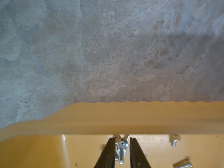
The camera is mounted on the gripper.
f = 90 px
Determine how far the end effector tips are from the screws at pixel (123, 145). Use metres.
From the fingertips, the distance to the screws at pixel (123, 145) comes to 0.024 metres.
